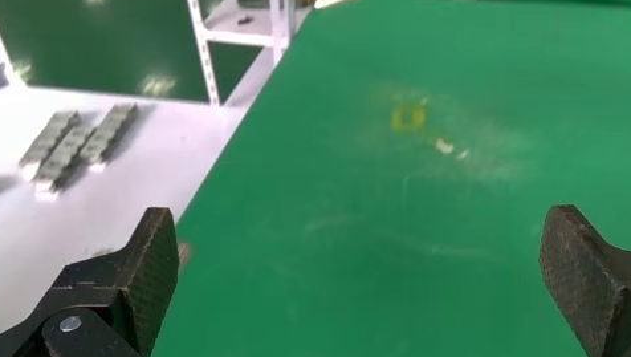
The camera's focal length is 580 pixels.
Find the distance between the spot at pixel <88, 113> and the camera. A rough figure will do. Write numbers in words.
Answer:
Seventy-nine centimetres.
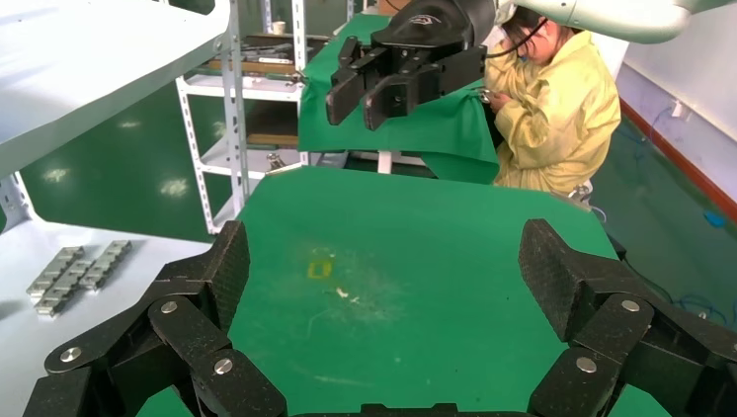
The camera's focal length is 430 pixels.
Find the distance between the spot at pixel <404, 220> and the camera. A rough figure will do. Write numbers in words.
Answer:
Seventy-one centimetres.
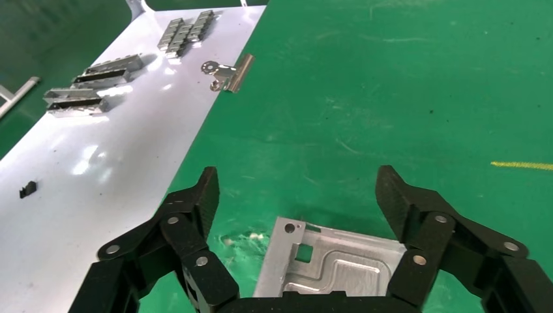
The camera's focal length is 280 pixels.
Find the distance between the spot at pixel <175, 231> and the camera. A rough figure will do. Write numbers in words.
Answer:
Eleven centimetres.
